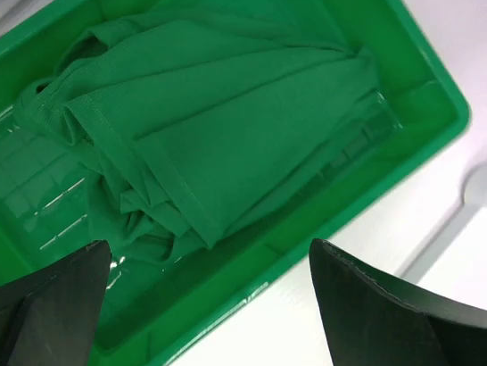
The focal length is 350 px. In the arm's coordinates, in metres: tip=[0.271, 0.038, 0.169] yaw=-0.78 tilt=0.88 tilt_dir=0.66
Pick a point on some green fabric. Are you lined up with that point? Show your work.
Green fabric: pixel (200, 116)
Spot straight below the gripper: (185, 228)
Gap right in the picture ~ 0.010 m
Gap up in the picture ~ 0.086 m
Picture right, in the arm's axes = (cos(yaw), sin(yaw)) = (cos(-0.78), sin(-0.78)) = (0.711, -0.703)
Picture up, in the arm's axes = (-sin(yaw), cos(yaw)) = (0.703, 0.711)
Move = gap right * picture right + gap up * picture up = 0.010 * (0.711, -0.703) + 0.086 * (0.703, 0.711) = (0.068, 0.054) m
Target = tip + move = (0.271, 0.038) + (0.068, 0.054) = (0.339, 0.092) m
Distance to move = sqrt(0.068**2 + 0.054**2) = 0.087 m
Lined up (within 0.02 m)? 0.087 >= 0.02, so no
